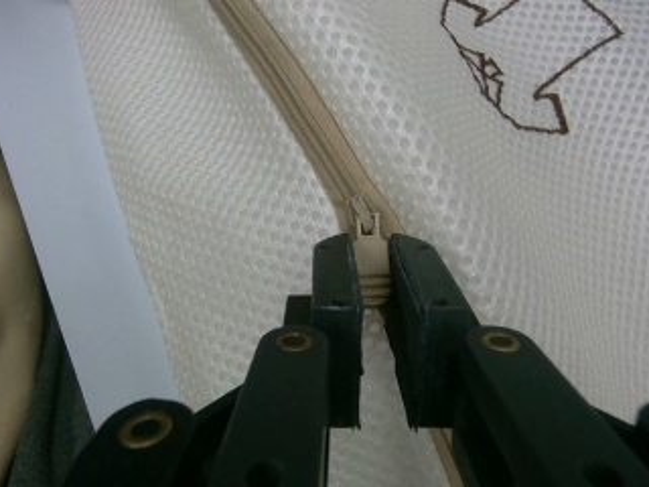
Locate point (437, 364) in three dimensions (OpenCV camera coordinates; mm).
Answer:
(19, 21, 75)

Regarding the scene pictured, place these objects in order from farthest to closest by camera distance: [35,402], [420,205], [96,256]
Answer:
[35,402] → [96,256] → [420,205]

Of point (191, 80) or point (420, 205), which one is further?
point (191, 80)

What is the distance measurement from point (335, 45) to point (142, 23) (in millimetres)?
91

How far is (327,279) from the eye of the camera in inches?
3.25

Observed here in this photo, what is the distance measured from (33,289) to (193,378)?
150 mm

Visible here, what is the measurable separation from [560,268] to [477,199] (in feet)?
0.145

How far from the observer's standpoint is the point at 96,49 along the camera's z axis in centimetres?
16.1

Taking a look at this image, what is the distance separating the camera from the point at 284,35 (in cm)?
10.7

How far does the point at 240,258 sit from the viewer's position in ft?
0.359

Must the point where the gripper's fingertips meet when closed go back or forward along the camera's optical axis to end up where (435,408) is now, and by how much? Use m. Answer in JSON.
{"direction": "back", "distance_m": 0.035}

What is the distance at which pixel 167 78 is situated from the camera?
0.144 meters

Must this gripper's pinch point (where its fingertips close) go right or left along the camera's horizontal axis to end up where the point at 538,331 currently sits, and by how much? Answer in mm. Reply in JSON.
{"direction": "right", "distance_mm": 42}

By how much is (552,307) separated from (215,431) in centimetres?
9.5

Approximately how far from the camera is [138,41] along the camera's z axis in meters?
0.154

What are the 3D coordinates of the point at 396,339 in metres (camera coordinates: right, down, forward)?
(0.015, 0.020, 0.089)

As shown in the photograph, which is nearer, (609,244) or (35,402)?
(609,244)

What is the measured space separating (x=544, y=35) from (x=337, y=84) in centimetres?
10.6

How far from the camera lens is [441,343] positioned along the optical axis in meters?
0.074

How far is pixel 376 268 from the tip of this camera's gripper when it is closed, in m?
0.016

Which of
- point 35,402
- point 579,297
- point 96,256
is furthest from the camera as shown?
point 35,402

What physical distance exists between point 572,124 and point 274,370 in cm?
14.0

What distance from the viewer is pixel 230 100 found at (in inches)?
5.02

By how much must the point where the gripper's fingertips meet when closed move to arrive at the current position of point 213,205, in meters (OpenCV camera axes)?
(-0.040, -0.018, 0.005)

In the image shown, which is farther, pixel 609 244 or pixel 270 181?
pixel 609 244

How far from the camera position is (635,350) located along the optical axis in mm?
127

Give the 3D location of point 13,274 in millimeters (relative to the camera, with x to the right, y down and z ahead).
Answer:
(-146, 15, 206)
